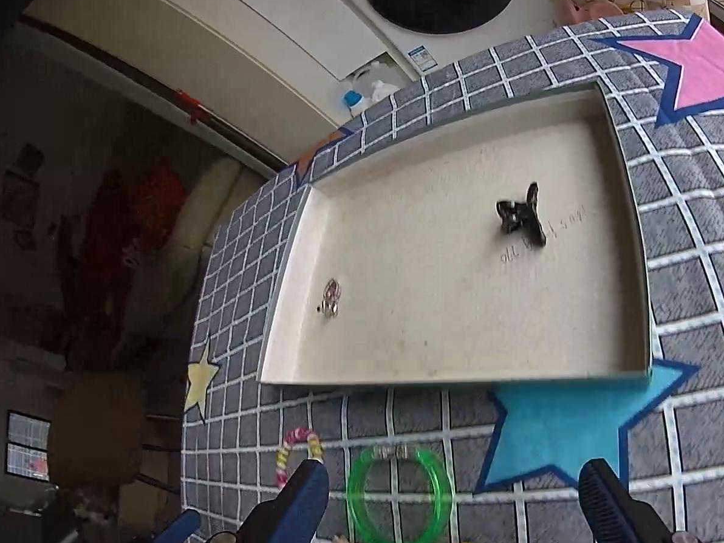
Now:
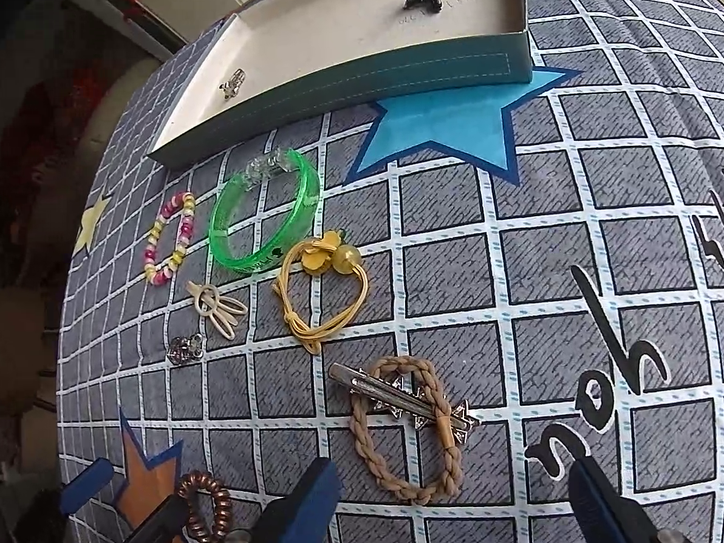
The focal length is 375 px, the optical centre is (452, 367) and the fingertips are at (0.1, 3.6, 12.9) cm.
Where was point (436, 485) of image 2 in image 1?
out of view
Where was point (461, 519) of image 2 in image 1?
out of view
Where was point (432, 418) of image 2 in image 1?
out of view
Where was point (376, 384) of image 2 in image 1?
out of view
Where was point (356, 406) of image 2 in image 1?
out of view
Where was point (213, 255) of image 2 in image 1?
[355, 519]
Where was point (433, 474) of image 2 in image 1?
out of view
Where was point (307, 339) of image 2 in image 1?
out of view
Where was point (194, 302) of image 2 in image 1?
out of view
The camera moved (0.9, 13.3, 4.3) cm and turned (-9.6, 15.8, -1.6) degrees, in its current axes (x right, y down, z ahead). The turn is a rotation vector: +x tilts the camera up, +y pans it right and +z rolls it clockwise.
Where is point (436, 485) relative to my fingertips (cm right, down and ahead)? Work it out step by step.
Same point in image 1: out of view, so can't triangulate
Estimated depth ≈ 14.1 cm
Right of the camera ≈ -0.6 cm
Down from the camera ≈ 4.6 cm
Offset = (right, down, depth) - fingertips = (-0.6, 4.6, 14.1) - (0.1, 3.6, 12.9) = (-0.7, 1.0, 1.2) cm
Is that point where the fingertips would close? maybe
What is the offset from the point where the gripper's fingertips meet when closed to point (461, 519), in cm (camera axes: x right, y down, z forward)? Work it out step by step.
Same point in image 1: out of view, so can't triangulate
Estimated depth ≈ 14.5 cm
Right of the camera ≈ 0.4 cm
Down from the camera ≈ 6.2 cm
Offset = (right, down, depth) - fingertips = (0.4, 6.2, 14.5) - (0.1, 3.6, 12.9) = (0.3, 2.6, 1.6) cm
Is that point where the fingertips would close? no
